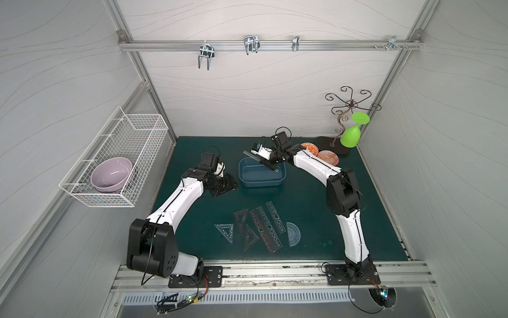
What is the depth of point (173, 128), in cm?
120.2
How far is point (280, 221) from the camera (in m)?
0.896
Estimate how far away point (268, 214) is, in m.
0.918
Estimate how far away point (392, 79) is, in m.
0.940
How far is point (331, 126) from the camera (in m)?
1.220
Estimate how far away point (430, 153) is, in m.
0.752
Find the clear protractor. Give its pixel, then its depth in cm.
(294, 235), 85.9 cm
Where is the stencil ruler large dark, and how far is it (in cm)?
(261, 220), 89.8 cm
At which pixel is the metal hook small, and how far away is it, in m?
(295, 47), 0.792 m
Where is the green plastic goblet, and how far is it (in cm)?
(350, 138), 91.9 cm
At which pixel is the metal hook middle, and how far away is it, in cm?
(252, 42), 77.6 cm
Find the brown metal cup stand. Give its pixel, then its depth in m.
(335, 145), 1.171 m
